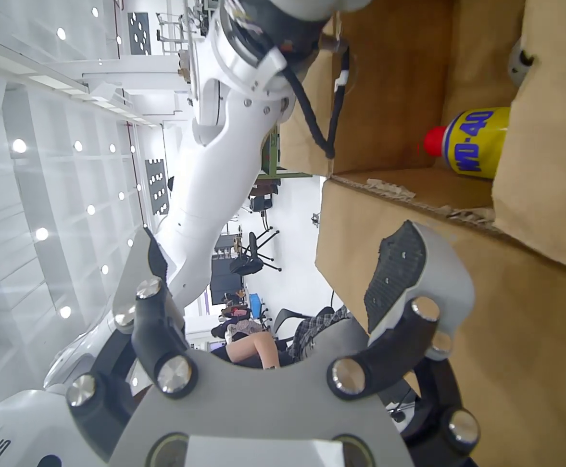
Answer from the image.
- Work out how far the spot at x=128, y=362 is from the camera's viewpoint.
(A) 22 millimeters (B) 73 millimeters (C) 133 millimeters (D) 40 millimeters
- B
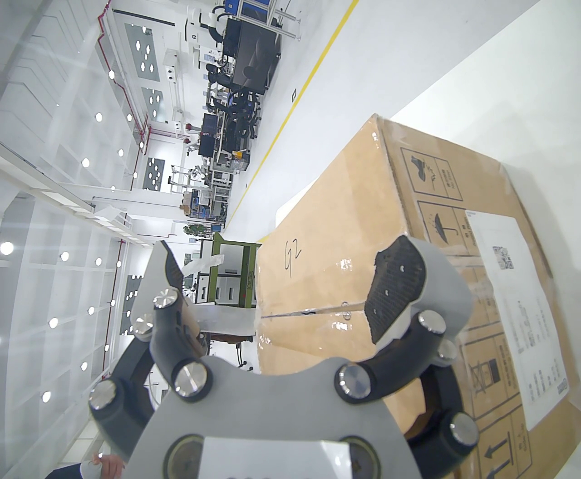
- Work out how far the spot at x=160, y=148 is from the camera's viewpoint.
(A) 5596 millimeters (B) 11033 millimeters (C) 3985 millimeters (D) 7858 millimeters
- A
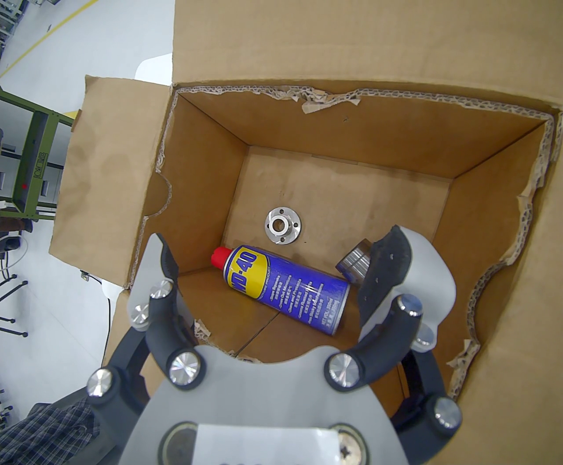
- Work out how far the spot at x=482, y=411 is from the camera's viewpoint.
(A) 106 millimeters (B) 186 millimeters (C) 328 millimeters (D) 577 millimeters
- A
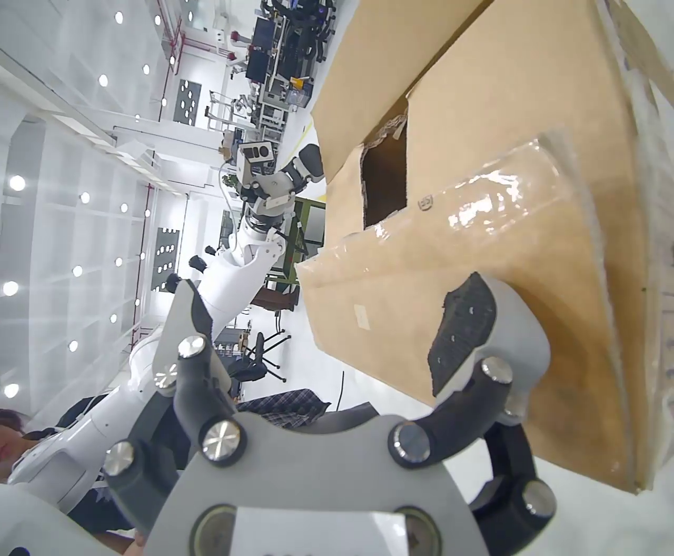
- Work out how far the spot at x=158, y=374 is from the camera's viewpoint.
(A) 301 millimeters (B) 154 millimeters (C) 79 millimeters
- C
